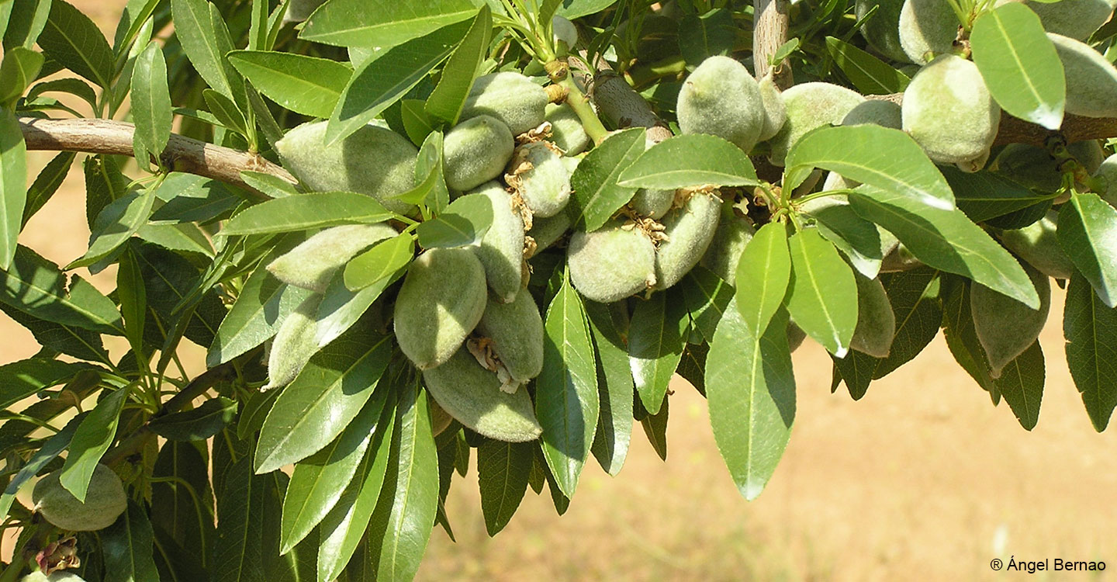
Question: Depth estimate for the surface at 347,11, please. (in cm)
Answer: approximately 40.4 cm

Question: From where this photo was taken, how far away is the narrow lanceolate leaf at 566,390? (in cm)
Answer: approximately 41.4 cm

Question: Depth of the green almond fruit at 352,162 from the viewer? (in cm)
Answer: approximately 39.5 cm

Question: How far from the camera would you say the surface at 529,119 is? (in cm)
Answer: approximately 40.9 cm

Question: The surface at 406,129 — depth? (in cm)
Answer: approximately 40.4 cm

Question: How long would a straight line from the surface at 347,11 to the surface at 529,119 be? (in cm)
Answer: approximately 6.0 cm

Question: Does the gap between the lens and the surface at 395,493 exceed 60 cm?
Answer: no

